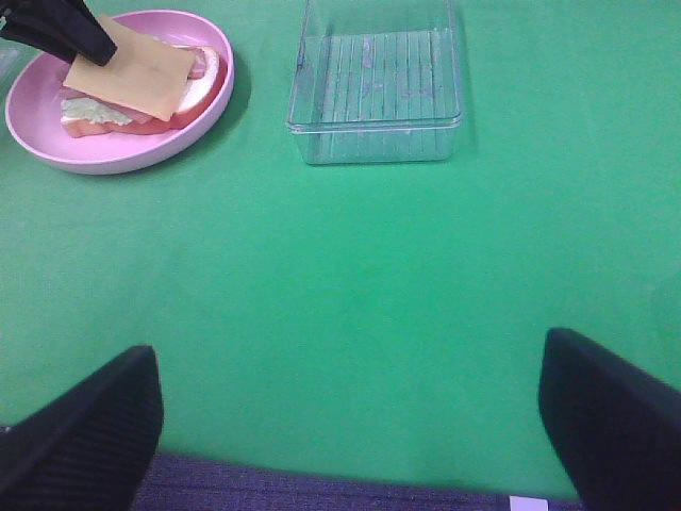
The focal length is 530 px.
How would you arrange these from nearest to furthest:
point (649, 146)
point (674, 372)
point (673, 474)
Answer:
point (673, 474) → point (674, 372) → point (649, 146)

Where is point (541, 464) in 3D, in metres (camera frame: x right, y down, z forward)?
(0.111, 0.126, 0.298)

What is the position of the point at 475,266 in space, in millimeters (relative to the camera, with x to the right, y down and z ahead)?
(94, 21, 372)

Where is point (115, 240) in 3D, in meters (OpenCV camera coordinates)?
(-0.177, 0.002, 0.420)

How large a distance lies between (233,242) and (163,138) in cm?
13.4

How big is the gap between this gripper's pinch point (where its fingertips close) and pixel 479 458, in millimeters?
220

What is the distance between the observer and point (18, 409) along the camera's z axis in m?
0.350

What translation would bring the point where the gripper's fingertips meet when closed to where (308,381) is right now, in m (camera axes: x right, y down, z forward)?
(-0.021, 0.061, 0.219)

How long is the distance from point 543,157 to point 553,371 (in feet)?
1.114

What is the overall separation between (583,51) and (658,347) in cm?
28.2

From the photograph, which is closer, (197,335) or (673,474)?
(673,474)

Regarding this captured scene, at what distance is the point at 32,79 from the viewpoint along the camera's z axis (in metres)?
0.508

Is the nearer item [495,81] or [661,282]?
[661,282]

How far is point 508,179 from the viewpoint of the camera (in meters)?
0.411

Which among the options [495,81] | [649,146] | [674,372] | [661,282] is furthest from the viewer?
[495,81]

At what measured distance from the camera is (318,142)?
16.60 inches

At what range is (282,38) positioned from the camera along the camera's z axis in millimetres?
539

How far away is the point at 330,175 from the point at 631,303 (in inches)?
9.20

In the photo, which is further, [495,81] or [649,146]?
[495,81]

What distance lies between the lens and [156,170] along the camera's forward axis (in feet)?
1.500

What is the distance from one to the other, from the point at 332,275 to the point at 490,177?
146mm

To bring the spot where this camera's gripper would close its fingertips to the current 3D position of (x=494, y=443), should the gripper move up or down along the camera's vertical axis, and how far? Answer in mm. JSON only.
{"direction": "down", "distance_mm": 87}

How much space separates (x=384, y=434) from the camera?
0.316 metres

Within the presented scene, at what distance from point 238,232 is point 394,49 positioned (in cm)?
24.2

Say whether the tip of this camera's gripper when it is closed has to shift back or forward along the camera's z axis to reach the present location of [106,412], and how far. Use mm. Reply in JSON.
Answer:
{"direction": "back", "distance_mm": 25}

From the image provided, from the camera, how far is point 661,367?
320 mm

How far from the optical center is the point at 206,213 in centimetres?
42.5
